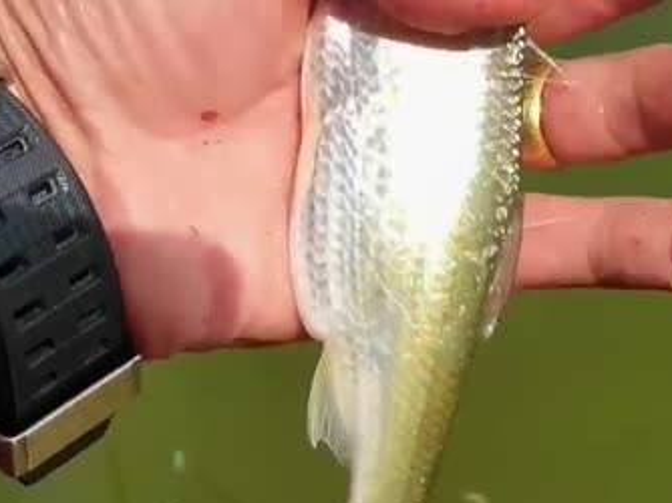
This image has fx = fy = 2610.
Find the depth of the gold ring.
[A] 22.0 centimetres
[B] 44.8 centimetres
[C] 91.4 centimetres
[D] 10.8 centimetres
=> [B] 44.8 centimetres
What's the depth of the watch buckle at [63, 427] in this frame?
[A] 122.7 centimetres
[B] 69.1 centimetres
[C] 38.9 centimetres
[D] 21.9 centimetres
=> [C] 38.9 centimetres
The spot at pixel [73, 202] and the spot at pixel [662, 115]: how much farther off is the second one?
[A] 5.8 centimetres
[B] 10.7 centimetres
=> [A] 5.8 centimetres
